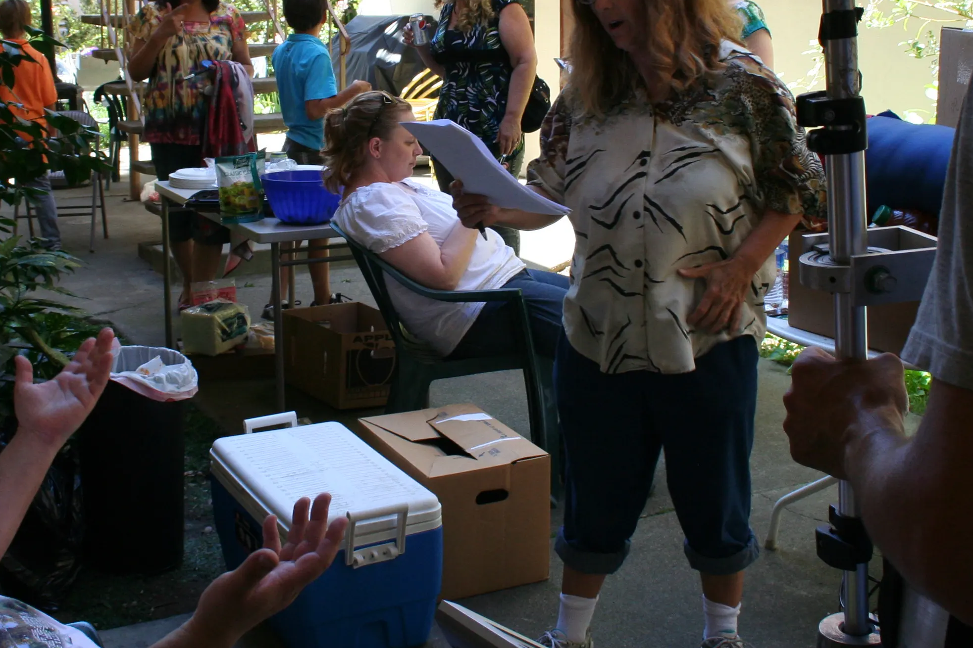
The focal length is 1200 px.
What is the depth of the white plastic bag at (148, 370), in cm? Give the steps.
Edges: (110, 372), (198, 389)
Actual span: about 22.9 cm
Apparent span = sqrt((198 - 110)^2 + (389 - 372)^2) = 90 px
Distance = focal length * actual span / apparent span = 1200 * 22.9 / 90 = 305.3 cm
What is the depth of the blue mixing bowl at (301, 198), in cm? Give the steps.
Edges: (265, 196), (340, 196)
Actual span: about 25.6 cm
Apparent span = 340 - 265 = 75 px
Distance = focal length * actual span / apparent span = 1200 * 25.6 / 75 = 409.6 cm
